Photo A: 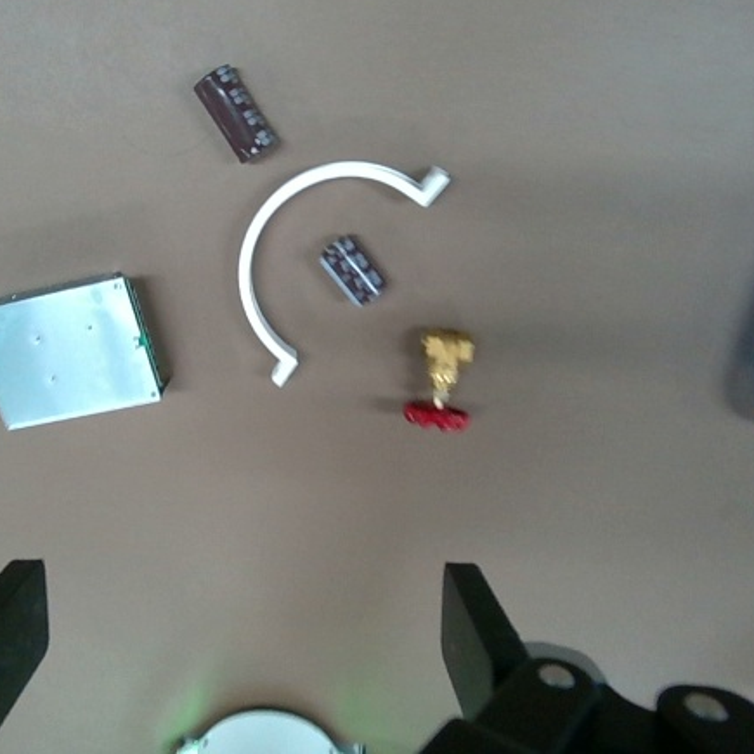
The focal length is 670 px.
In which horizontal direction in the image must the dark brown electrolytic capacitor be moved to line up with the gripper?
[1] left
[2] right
2
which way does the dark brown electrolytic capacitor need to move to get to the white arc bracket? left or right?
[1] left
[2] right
2
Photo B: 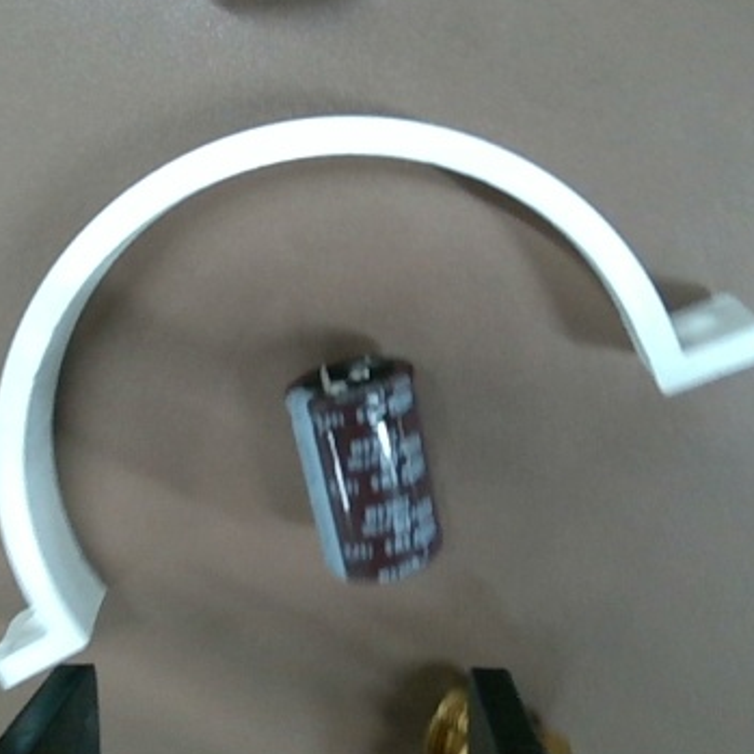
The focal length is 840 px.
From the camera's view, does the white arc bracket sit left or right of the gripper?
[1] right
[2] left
1
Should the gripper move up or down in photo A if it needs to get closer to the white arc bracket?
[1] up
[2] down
1
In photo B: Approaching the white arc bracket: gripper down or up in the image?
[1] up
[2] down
1
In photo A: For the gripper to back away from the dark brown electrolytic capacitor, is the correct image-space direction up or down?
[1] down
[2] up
1
